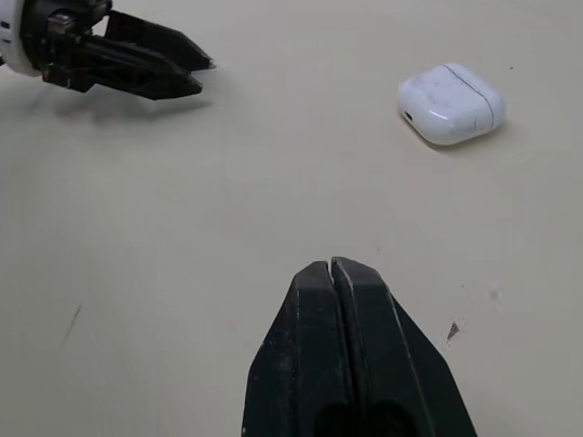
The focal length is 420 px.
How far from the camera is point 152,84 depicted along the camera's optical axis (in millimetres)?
273

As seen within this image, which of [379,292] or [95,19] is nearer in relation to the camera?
[379,292]

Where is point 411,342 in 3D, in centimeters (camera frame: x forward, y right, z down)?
(6.8, 2.0, 2.0)

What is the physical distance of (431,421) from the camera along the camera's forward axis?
0.186 ft

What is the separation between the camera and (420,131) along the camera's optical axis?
0.236 metres

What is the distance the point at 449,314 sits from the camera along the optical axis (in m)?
0.165

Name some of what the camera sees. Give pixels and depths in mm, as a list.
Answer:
- case (451, 103): 227 mm

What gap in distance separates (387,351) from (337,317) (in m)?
0.010

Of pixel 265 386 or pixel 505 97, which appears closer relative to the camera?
pixel 265 386

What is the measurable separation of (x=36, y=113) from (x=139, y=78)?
0.311ft

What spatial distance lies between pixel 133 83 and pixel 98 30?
0.093 metres

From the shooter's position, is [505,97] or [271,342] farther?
[505,97]

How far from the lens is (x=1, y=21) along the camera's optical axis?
0.821 feet

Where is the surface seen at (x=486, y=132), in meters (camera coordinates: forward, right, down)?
(0.229, 0.106, -0.047)

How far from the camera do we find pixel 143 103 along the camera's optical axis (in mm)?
298

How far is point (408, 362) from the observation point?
0.064 m

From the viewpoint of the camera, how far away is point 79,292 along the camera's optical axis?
202mm

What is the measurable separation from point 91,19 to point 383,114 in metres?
0.189
